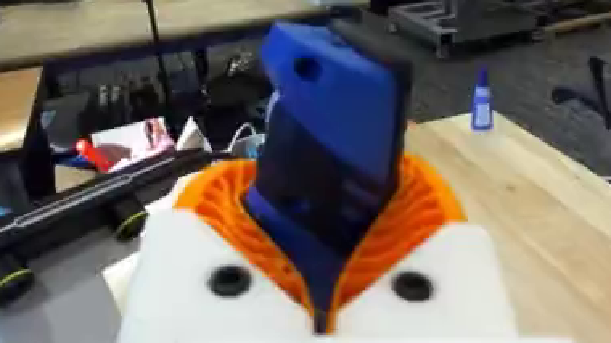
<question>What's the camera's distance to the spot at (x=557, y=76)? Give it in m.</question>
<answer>Roughly 3.329m from the viewpoint.</answer>
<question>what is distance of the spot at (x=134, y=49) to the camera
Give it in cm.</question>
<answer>The spot at (x=134, y=49) sits about 192.0cm away.</answer>
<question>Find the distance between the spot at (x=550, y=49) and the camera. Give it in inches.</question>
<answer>The spot at (x=550, y=49) sits about 147.3in away.</answer>
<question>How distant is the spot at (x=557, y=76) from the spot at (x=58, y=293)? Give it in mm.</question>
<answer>Roughly 3482mm.</answer>
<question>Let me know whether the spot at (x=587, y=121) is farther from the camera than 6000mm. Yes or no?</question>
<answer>No.</answer>
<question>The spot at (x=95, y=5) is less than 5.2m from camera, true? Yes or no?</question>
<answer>Yes.</answer>
